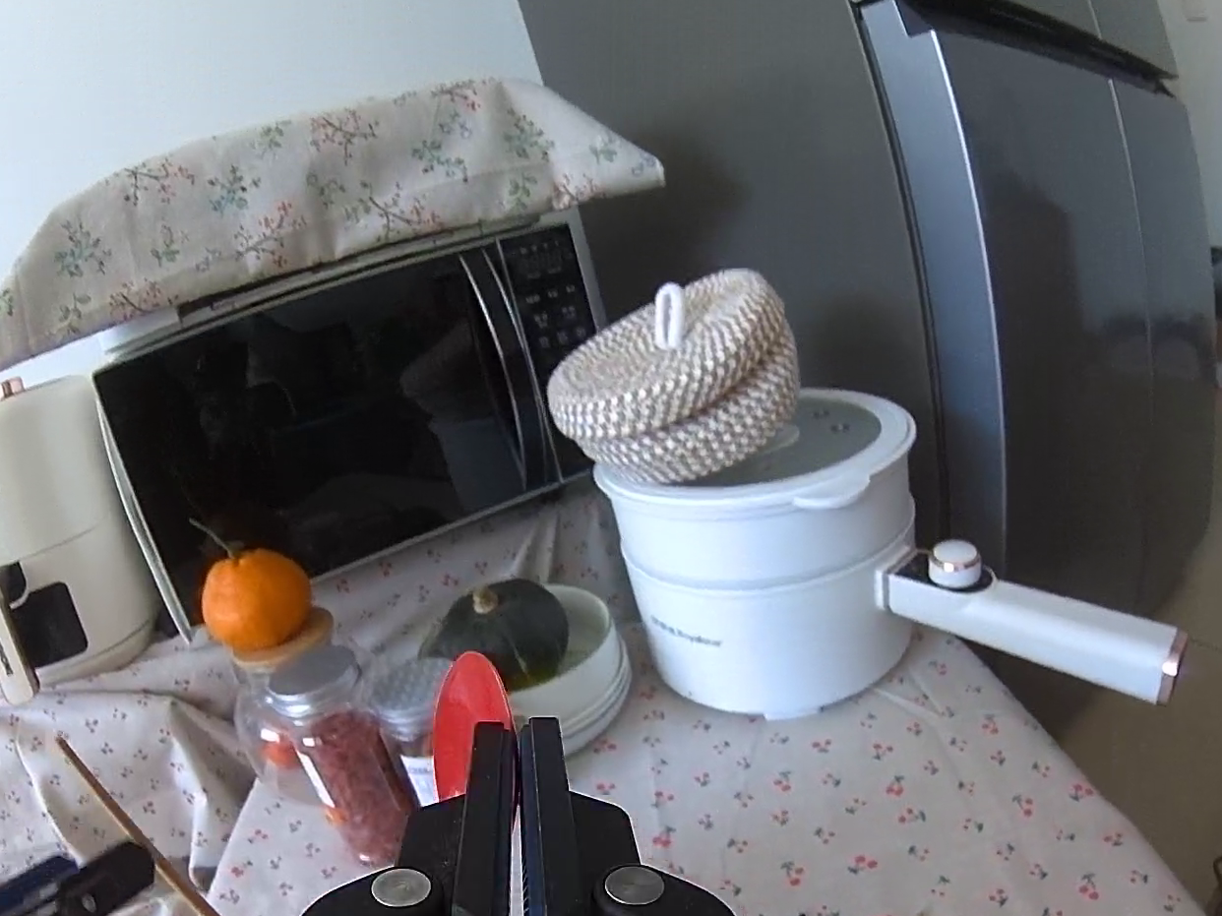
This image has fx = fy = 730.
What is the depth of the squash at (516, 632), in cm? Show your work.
Physical size: about 9.3 cm
Endpoints: (449, 608), (565, 651)
Size in the image = sqrt((565 - 449)^2 + (651 - 608)^2) = 124 px
Depth = focal length * physical size / size in the image = 730 * 9.3 / 124 = 54.8 cm
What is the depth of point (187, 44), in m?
0.721
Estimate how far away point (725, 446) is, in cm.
43.0
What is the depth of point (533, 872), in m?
0.085
